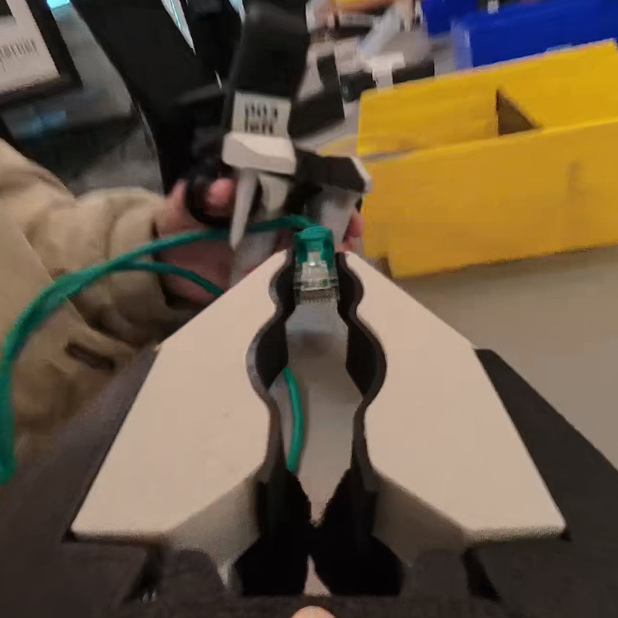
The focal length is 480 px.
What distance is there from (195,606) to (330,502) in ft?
0.660

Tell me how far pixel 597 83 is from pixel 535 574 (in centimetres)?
54.9

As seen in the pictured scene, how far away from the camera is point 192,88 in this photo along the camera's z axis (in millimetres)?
1138

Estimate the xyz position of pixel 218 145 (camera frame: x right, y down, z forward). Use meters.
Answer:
(-0.048, -0.088, 0.259)

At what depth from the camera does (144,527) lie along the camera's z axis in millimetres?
65

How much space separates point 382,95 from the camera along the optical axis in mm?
491

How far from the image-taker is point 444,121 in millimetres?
500

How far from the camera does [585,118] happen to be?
19.20 inches

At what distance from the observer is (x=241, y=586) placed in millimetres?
213

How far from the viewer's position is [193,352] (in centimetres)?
9.6

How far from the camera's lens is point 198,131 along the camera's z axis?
288mm

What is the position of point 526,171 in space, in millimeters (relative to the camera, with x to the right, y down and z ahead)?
(149, -95, 325)

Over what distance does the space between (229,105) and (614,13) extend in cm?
73.8

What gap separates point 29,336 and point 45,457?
28.8 centimetres

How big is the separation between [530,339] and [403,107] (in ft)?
0.985

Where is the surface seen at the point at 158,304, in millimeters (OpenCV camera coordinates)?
(-109, -3, 356)

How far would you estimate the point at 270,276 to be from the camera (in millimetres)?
119
